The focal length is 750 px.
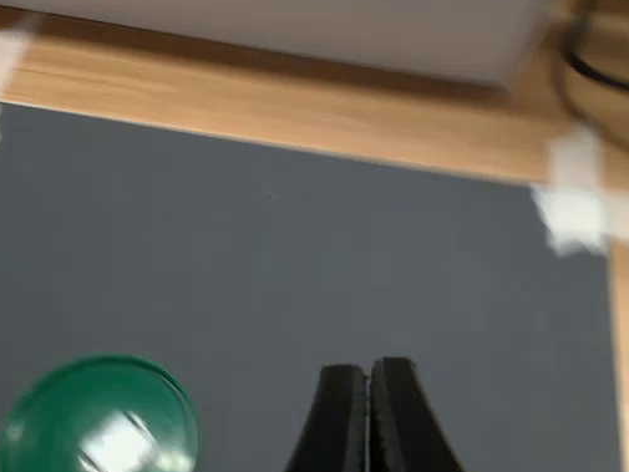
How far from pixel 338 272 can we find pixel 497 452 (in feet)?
0.400

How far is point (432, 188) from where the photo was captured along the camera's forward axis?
446mm

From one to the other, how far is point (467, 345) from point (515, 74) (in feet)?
0.657

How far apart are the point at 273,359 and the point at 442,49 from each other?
21.9 centimetres

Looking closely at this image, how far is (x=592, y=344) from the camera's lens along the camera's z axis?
405 millimetres

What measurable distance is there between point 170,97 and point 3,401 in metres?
0.197

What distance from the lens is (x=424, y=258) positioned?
42.2 centimetres

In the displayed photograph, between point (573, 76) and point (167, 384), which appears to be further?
point (573, 76)

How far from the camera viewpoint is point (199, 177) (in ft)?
1.431

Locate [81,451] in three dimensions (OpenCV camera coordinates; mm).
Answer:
(-107, 99, 357)

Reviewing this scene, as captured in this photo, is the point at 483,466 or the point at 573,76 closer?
the point at 483,466

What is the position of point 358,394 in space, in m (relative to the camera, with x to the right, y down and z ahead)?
(0.006, 0.021, 0.101)

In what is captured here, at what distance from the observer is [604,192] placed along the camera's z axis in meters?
0.455

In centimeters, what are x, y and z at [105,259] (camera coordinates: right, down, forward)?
(-11.1, 1.2, 40.6)

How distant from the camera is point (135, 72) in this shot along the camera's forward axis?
47.0 cm

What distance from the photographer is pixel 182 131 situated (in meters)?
0.451

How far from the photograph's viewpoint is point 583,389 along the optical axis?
0.392 m

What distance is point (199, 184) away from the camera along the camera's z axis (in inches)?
17.08

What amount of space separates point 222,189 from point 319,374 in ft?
0.398

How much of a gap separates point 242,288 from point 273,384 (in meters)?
0.055
